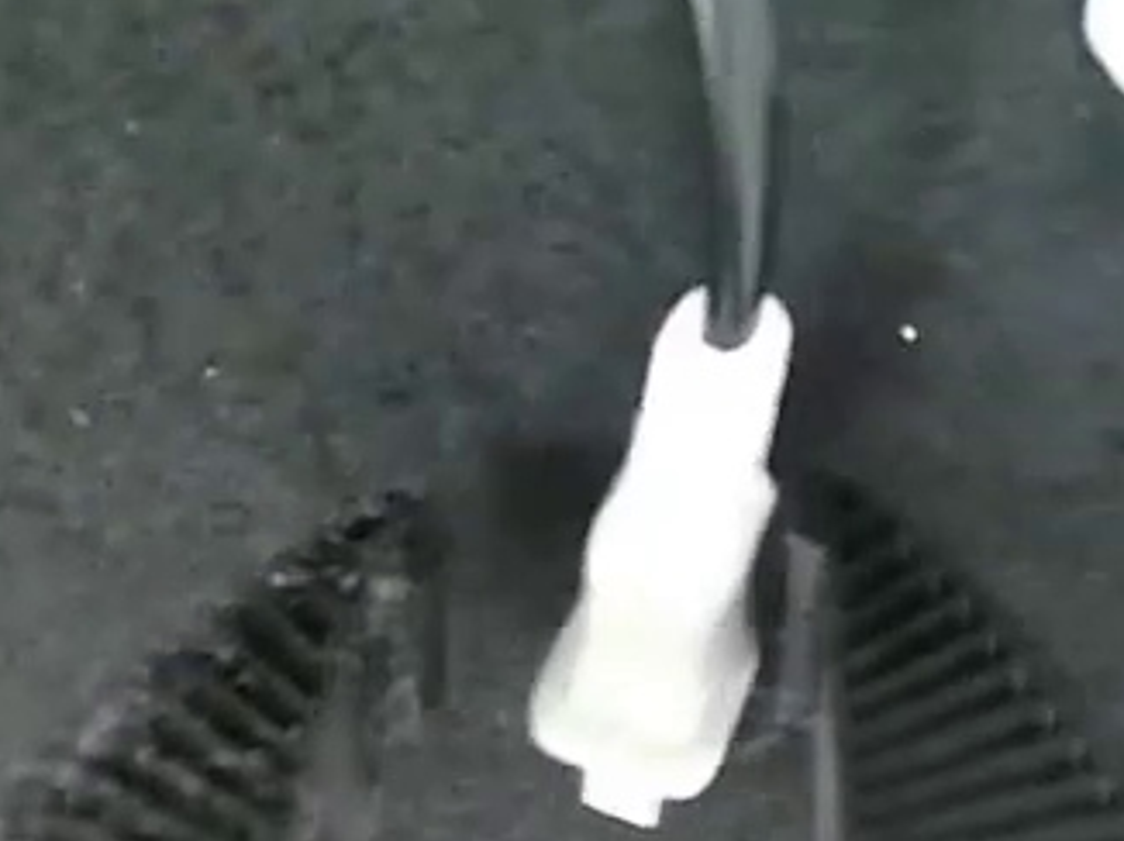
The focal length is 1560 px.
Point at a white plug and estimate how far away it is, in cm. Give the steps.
Pixel: (646, 677)
Endpoints: (595, 524), (749, 577)
Size in the image = √((749 − 595)² + (577 − 524)²) = 163 px
Physical size ≈ 1.2 cm
Depth = focal length × physical size / size in the image = 1560 × 1.2 / 163 = 11.5 cm
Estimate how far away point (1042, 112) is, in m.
0.109
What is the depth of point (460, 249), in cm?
11.7
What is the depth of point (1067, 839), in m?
0.091
